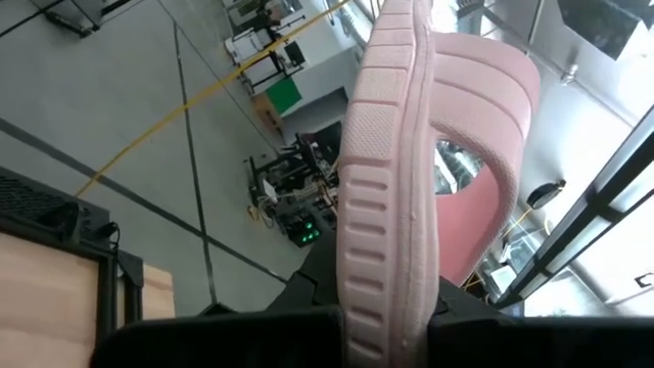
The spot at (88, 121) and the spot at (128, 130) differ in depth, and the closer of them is the spot at (88, 121).
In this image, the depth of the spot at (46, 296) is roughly 0.46 meters.
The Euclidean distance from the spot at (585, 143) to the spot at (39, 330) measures 3.39 meters.
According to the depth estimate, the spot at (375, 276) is 0.06 meters from the camera.
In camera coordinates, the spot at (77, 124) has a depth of 1.91 meters.
